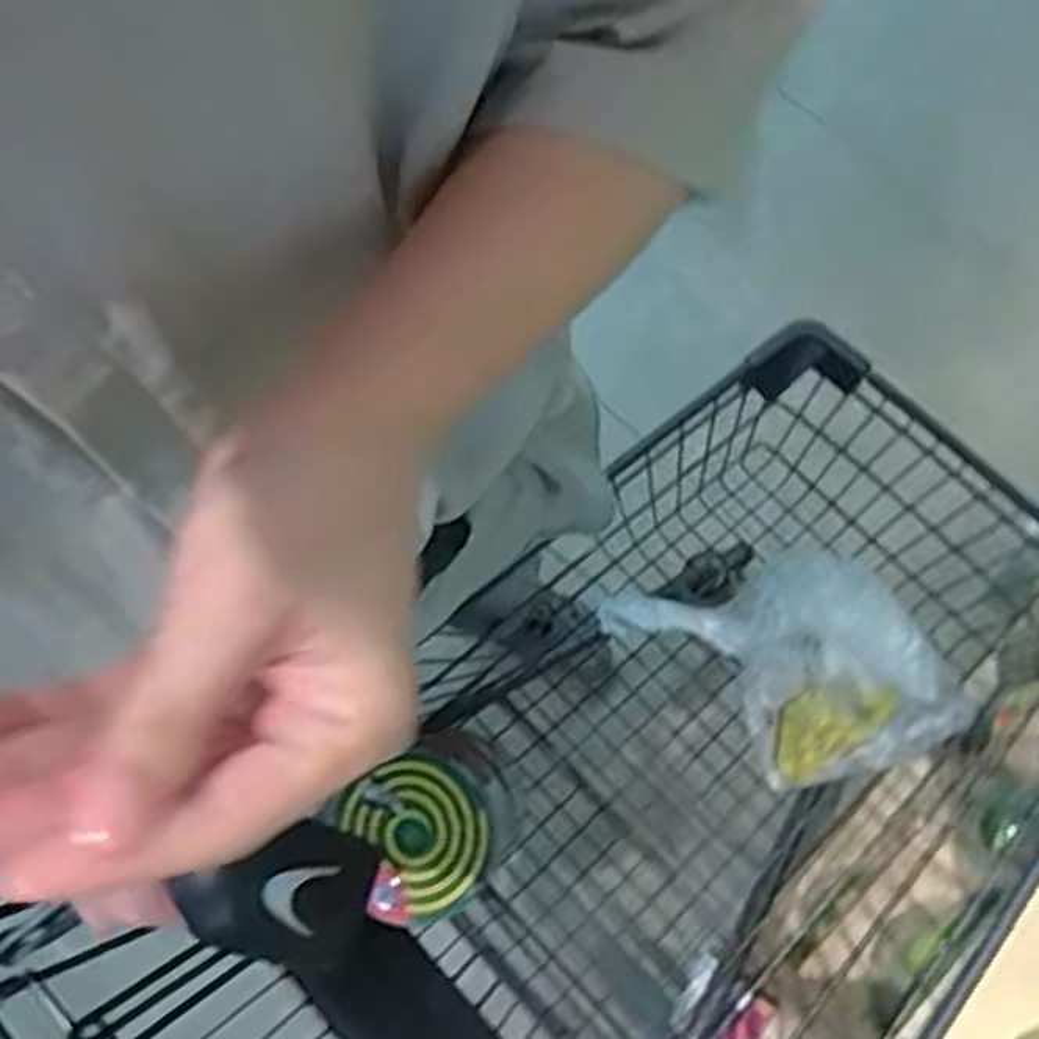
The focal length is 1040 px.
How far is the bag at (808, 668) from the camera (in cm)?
102.3
